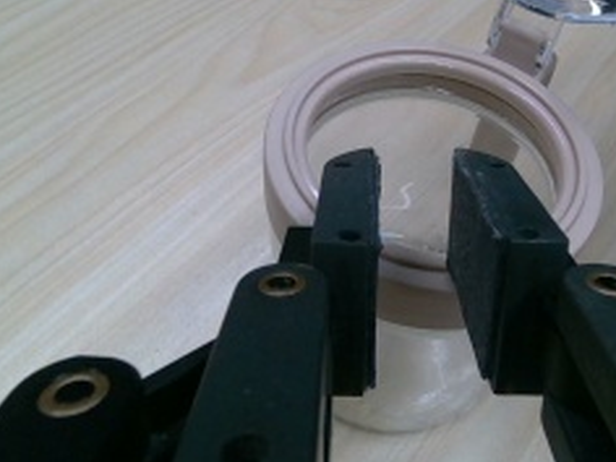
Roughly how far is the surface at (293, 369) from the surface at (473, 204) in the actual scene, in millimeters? roughly 44 millimeters
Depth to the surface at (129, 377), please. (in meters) roughly 0.064 meters
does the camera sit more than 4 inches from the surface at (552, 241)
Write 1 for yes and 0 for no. 0
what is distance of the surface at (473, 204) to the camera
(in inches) roughly 3.5 inches
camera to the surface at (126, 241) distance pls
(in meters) roughly 0.228 meters
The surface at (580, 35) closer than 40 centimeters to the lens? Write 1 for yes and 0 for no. 1
